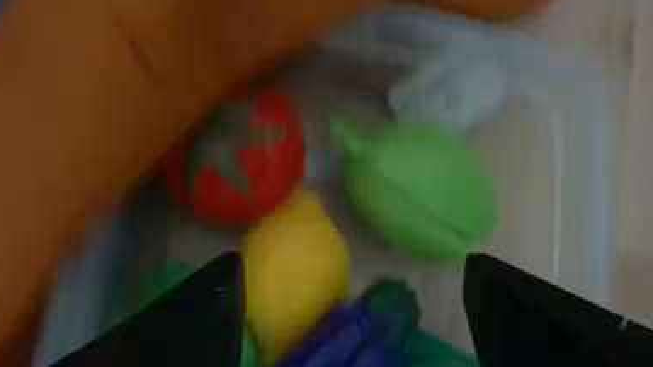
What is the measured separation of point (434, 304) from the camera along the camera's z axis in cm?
24.2

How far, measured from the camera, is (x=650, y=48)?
0.298 m

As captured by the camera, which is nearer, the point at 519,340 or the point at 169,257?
the point at 519,340

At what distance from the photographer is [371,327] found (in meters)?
0.181

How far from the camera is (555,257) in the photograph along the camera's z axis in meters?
0.260

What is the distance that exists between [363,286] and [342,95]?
0.085 meters

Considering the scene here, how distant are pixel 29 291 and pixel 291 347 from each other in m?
0.087

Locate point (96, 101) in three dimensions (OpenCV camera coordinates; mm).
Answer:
(-63, -23, 148)

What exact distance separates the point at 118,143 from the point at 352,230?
0.119 m

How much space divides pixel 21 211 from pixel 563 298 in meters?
0.134

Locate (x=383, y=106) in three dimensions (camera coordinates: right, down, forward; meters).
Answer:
(0.026, -0.035, 0.254)

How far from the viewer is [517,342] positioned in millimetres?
86

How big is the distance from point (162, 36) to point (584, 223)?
5.91 inches

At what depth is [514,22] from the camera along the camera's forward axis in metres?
0.282

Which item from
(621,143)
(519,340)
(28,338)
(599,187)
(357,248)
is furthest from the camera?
(621,143)

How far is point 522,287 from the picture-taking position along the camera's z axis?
88mm

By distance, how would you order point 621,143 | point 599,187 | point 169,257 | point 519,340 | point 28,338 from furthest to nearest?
point 621,143
point 169,257
point 599,187
point 28,338
point 519,340

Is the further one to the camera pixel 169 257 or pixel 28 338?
pixel 169 257

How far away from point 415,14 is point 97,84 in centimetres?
10.6

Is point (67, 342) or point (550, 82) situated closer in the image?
point (67, 342)

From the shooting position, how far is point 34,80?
16.1 cm

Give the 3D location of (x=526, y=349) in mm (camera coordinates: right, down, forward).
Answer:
(30, 25, 83)

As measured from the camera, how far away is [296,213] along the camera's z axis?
19.5 centimetres
